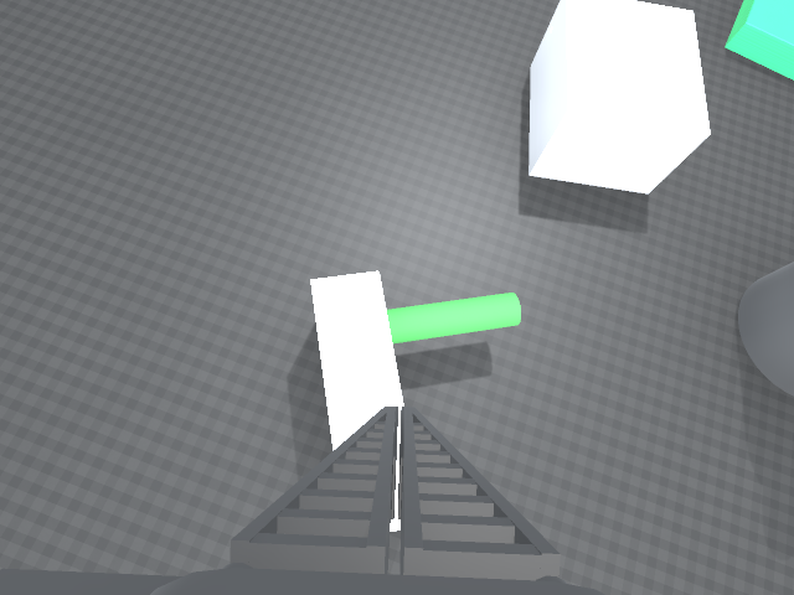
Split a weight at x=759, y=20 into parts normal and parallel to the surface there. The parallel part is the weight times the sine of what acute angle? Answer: 1 degree
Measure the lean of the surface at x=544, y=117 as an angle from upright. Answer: 0 degrees
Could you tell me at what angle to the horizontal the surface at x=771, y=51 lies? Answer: 90 degrees
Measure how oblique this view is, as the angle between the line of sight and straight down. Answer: 21 degrees
